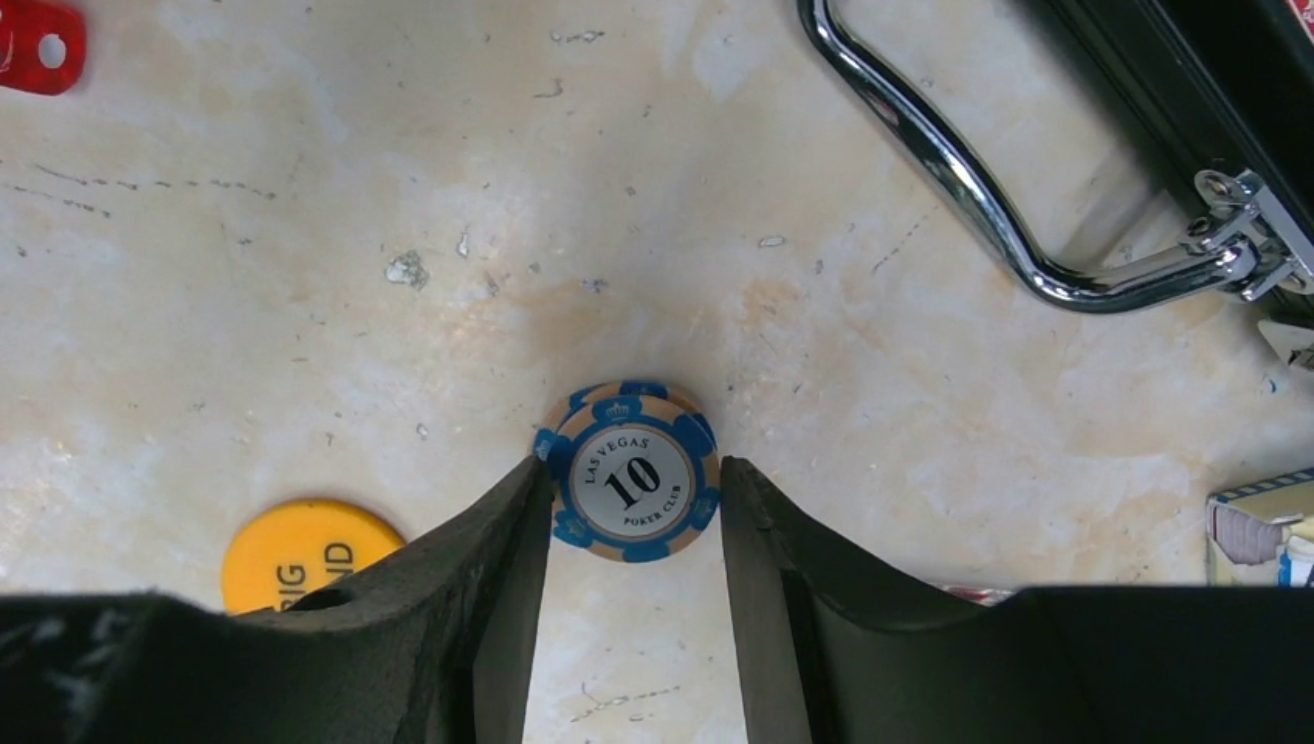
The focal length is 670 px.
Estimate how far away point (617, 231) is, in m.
0.155
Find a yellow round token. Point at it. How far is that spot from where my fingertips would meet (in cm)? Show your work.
Where the fingertips would meet: at (639, 469), depth: about 14.9 cm
Yellow round token: at (316, 538), depth: about 16.7 cm
Ahead = object depth - fingertip depth = 16.7 - 14.9 = 1.8 cm
Right of the fingertips: about -8.1 cm
Down from the fingertips: about 2.0 cm
Distance = sqrt(ahead^2 + right^2 + down^2) = sqrt(1.8^2 + (-8.1)^2 + 2.0^2) = 8.5 cm
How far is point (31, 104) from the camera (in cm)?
14.0
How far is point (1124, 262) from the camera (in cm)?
16.5
